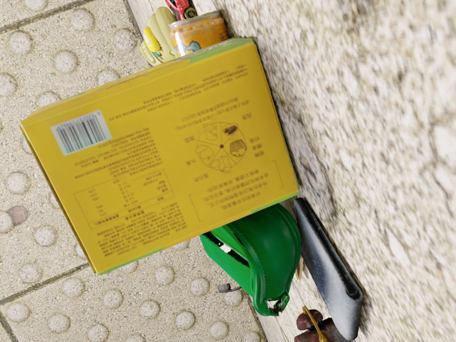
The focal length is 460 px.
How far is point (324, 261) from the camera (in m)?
0.442
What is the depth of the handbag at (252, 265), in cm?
51.3
